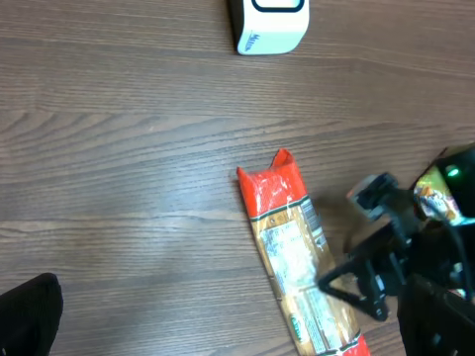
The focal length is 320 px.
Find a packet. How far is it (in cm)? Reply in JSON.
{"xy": [290, 240], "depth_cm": 39.9}
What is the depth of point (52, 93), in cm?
37.2
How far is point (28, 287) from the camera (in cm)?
8.1
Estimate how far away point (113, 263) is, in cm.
36.1
